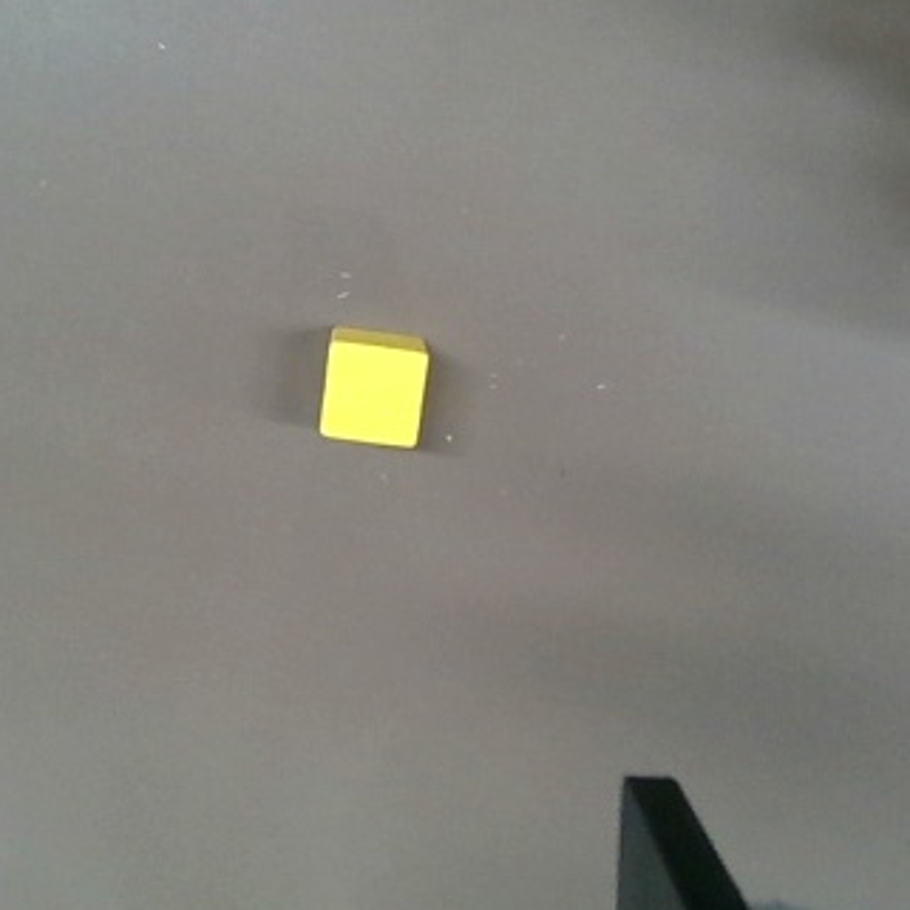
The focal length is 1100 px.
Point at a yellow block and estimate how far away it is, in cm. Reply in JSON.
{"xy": [378, 369], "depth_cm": 54.6}
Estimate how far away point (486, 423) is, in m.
0.601
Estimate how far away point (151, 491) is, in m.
0.614
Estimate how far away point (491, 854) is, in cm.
66.0
